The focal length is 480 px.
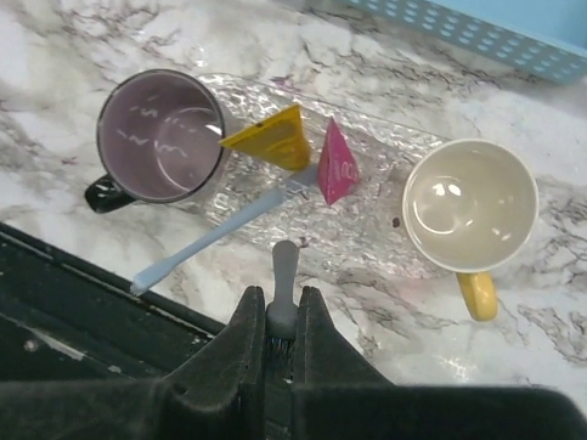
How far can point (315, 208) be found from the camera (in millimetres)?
399

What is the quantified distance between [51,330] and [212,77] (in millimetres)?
269

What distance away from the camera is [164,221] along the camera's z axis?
0.418m

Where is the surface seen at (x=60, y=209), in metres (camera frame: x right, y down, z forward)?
(-0.208, -0.009, 0.431)

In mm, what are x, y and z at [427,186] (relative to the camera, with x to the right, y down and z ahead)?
(107, -27, 379)

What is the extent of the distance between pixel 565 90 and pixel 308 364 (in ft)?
1.234

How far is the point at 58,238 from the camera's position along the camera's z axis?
1.417ft

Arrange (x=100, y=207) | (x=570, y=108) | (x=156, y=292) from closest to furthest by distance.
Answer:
(x=100, y=207)
(x=570, y=108)
(x=156, y=292)

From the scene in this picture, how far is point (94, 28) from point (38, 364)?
0.304m

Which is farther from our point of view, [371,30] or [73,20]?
[73,20]

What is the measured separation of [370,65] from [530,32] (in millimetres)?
128

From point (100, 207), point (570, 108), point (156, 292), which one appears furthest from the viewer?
point (156, 292)

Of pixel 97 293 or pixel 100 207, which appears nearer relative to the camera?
pixel 100 207

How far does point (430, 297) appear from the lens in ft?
1.275

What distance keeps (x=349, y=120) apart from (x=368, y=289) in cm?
14.1

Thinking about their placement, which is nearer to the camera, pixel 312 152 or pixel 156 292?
pixel 312 152

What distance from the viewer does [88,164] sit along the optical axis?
1.396 feet

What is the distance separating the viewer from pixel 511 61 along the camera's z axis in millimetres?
361

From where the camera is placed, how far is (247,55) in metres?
0.403

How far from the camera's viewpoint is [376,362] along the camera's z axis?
15.61 inches

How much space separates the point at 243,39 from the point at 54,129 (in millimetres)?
186

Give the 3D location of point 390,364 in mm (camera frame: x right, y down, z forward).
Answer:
(82, 122, 395)

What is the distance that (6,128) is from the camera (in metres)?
0.435
